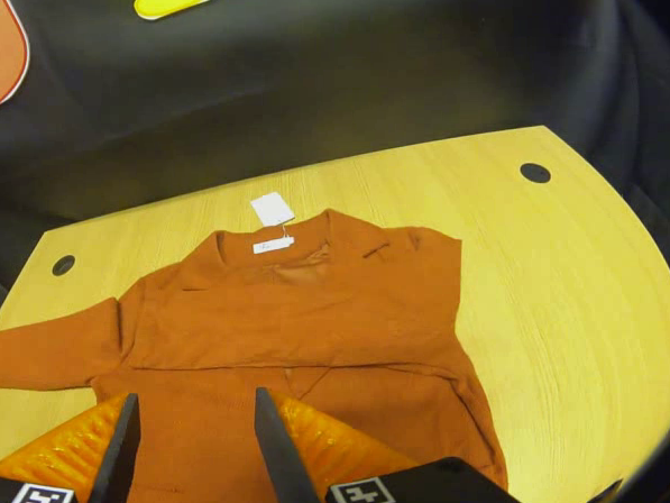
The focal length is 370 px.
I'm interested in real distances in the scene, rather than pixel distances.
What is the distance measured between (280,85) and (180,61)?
148 millimetres

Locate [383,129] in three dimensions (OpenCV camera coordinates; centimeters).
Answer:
(9.6, -22.7, 58.3)

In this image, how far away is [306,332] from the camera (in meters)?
0.36

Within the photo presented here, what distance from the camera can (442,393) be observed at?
1.026 feet

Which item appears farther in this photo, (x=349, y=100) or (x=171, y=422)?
(x=349, y=100)

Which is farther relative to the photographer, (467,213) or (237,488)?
(467,213)

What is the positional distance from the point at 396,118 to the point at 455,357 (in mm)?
425

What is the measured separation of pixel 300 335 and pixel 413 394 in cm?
13.5

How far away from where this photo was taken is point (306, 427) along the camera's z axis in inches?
4.68

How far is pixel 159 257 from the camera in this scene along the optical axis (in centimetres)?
50.9

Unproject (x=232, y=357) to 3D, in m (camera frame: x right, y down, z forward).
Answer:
(-0.098, 0.123, 0.342)

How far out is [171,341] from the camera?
0.36 metres

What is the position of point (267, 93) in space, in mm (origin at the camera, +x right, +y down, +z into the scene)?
(-81, -262, 479)

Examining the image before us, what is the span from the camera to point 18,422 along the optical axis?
28.3 cm

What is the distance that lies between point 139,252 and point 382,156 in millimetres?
459

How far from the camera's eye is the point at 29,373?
0.34 meters

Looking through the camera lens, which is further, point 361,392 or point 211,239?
point 211,239

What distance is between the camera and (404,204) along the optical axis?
1.717 ft

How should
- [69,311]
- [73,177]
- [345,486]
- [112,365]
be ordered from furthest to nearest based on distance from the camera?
1. [73,177]
2. [69,311]
3. [112,365]
4. [345,486]

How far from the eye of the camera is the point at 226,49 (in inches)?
16.01

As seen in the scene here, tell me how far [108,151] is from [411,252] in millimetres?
496

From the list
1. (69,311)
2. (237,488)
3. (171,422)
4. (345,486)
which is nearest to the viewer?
(345,486)

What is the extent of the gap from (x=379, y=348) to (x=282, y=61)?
1.404ft
